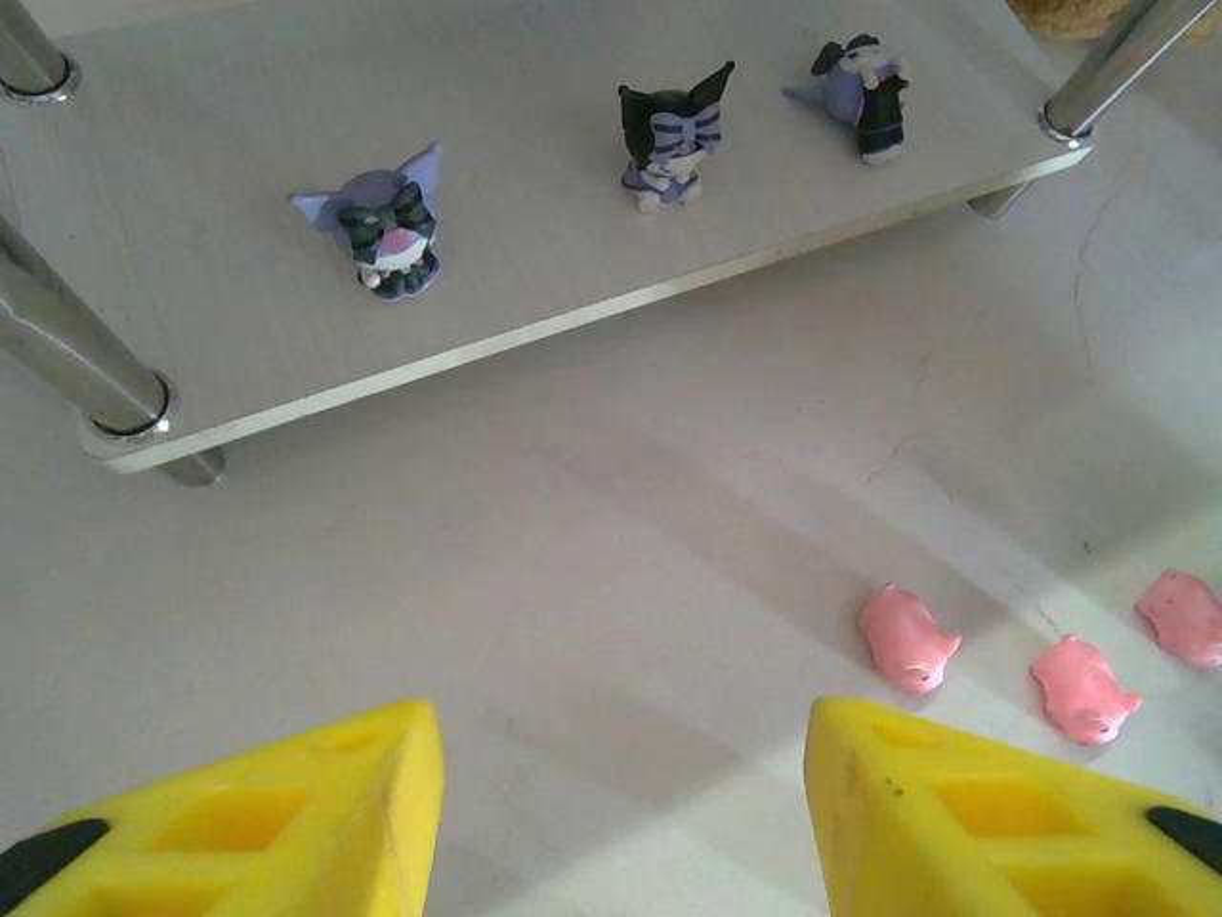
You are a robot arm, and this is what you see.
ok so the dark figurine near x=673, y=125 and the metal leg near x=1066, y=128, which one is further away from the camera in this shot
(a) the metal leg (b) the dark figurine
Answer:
a
